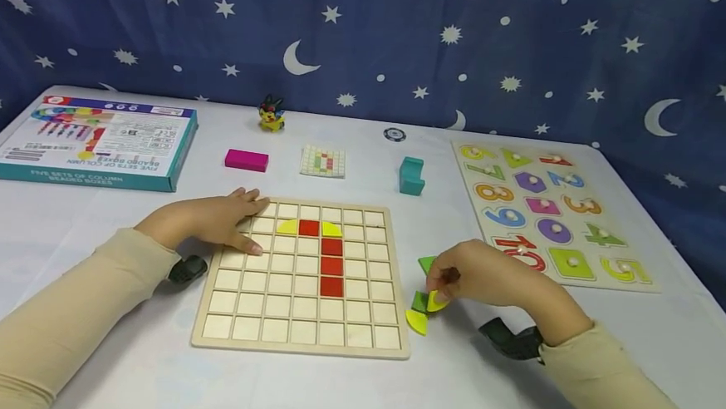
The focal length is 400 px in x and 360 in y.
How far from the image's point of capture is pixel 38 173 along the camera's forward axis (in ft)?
1.499

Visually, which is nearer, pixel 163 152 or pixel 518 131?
pixel 163 152

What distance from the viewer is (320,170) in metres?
0.601

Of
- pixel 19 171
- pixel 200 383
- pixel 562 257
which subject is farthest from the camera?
pixel 562 257

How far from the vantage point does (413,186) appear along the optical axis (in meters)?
0.605

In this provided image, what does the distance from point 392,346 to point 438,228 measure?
0.659ft

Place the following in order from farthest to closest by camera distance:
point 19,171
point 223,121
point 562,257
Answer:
point 223,121 > point 562,257 > point 19,171

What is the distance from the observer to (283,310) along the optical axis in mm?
428

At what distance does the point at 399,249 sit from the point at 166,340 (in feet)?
0.954

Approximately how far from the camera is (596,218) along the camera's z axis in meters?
0.650

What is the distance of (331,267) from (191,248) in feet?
0.538

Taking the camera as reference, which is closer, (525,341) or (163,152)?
(525,341)

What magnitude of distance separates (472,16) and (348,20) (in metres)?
0.186

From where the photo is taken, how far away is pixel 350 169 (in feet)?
2.024

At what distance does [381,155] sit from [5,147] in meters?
0.528

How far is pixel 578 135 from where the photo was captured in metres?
0.804

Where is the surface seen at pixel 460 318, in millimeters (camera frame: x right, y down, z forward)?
(109, 143, 476)

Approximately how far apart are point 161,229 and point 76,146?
0.255 meters

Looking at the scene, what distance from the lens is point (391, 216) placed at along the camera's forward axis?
0.562 m

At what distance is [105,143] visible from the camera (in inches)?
19.62

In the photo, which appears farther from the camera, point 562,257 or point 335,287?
point 562,257

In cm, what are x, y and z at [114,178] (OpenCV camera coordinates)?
(-32.1, -3.6, 47.9)

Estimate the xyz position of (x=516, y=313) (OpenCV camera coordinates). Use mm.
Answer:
(162, 129, 456)
